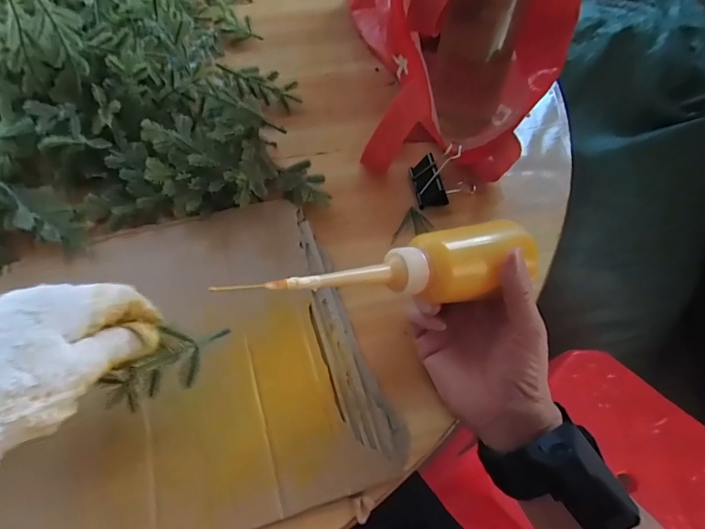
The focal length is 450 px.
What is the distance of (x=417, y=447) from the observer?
311mm

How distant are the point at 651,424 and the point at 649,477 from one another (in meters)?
0.067

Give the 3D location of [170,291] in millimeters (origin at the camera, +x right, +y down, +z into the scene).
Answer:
(-146, 22, 359)

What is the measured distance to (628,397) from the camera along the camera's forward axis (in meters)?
0.638

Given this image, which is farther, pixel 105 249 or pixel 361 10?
pixel 361 10

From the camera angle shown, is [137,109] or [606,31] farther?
[606,31]

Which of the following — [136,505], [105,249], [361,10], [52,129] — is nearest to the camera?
[136,505]

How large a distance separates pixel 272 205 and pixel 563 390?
0.525 m

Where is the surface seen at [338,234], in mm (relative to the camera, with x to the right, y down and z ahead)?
(-13, -27, 410)

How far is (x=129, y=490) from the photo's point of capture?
0.284m

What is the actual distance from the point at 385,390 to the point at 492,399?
0.254ft

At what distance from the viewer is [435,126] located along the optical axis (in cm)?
43.1

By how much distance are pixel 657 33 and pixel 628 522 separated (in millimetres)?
705

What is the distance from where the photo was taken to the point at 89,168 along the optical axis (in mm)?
412

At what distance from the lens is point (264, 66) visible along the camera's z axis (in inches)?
22.17

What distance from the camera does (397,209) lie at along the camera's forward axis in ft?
1.392

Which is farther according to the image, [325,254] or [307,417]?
[325,254]

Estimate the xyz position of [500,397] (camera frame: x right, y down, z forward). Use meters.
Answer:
(0.096, 0.086, 0.290)

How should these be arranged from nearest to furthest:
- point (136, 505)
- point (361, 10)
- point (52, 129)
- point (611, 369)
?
1. point (136, 505)
2. point (52, 129)
3. point (361, 10)
4. point (611, 369)

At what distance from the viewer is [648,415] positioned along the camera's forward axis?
0.616 m

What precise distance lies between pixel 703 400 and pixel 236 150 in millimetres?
1139

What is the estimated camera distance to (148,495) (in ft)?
0.928

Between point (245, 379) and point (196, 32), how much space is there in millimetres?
442
